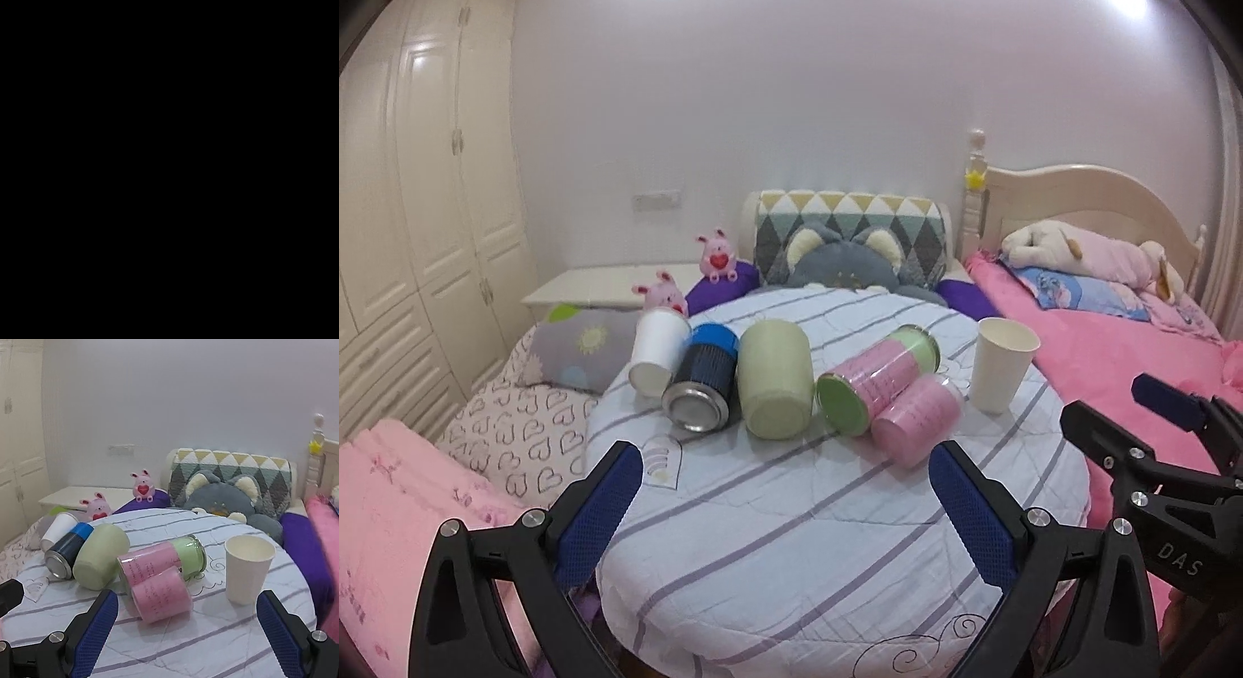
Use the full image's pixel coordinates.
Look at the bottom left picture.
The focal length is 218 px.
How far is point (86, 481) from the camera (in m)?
1.661
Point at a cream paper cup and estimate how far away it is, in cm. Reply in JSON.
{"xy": [247, 567], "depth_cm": 26.4}
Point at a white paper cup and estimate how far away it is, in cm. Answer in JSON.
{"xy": [58, 524], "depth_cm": 39.7}
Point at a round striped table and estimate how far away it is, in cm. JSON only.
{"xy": [190, 664], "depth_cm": 21.8}
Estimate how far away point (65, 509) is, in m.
1.294
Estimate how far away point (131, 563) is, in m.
0.298
